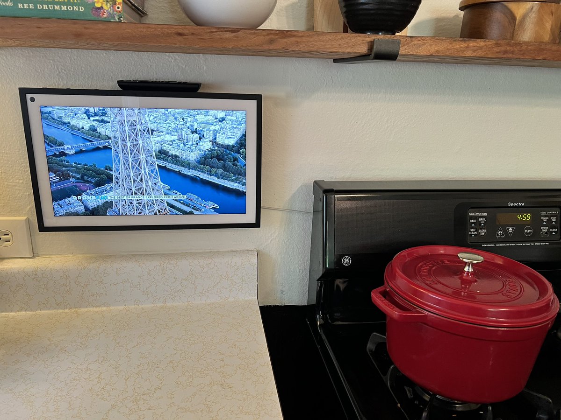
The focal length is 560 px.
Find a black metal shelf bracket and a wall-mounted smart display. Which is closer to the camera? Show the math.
Black metal shelf bracket: at (377, 52), depth ≈ 80.4 cm
Wall-mounted smart display: at (142, 158), depth ≈ 96.2 cm
Comparison: 80.4 < 96.2
Closer to the camera: black metal shelf bracket
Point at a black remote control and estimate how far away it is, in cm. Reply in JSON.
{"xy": [158, 86], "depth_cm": 91.9}
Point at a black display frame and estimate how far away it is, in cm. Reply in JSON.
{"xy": [130, 218], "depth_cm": 98.8}
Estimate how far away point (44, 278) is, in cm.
97.3
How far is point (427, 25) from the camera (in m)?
0.984
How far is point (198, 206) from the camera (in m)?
0.999
